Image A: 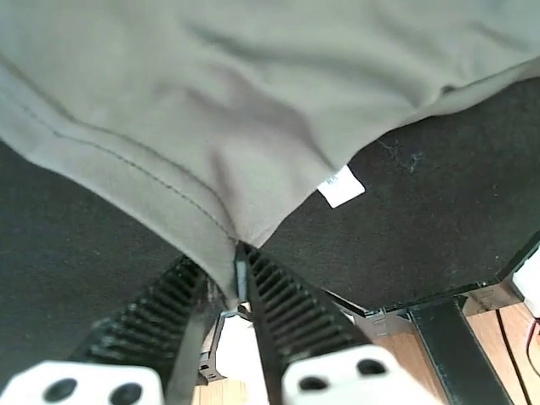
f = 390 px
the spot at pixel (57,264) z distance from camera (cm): 24
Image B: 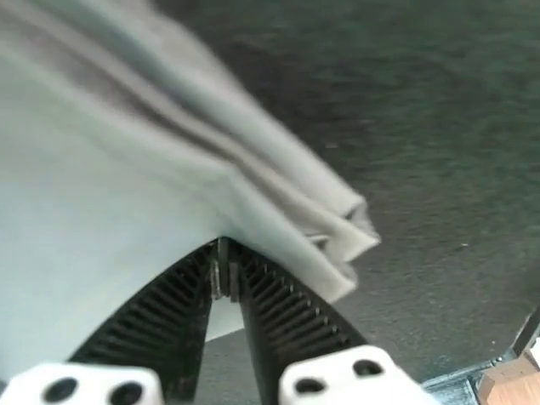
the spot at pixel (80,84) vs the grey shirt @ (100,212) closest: spot at pixel (80,84)
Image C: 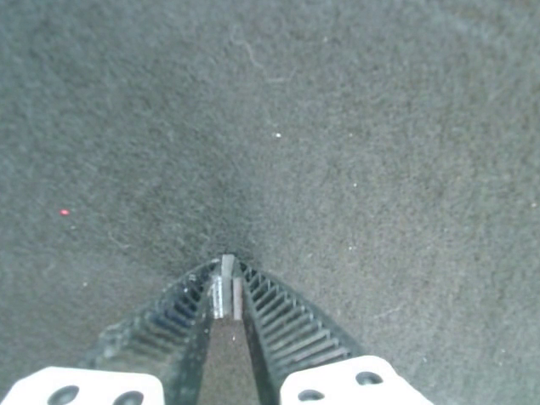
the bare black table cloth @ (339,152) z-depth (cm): 14
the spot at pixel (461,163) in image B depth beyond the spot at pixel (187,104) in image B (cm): 2
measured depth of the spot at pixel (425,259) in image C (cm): 16
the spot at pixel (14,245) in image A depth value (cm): 23
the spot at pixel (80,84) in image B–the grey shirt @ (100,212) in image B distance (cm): 4
